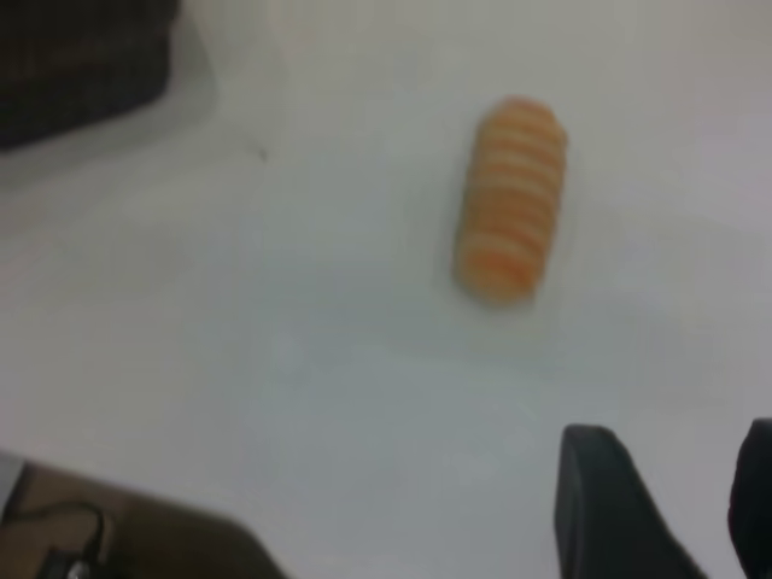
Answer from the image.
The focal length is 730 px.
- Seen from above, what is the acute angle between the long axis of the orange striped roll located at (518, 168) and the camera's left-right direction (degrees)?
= 76
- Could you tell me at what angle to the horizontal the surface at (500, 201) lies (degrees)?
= 7
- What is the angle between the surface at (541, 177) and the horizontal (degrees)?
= 23
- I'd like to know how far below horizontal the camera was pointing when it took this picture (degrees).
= 64
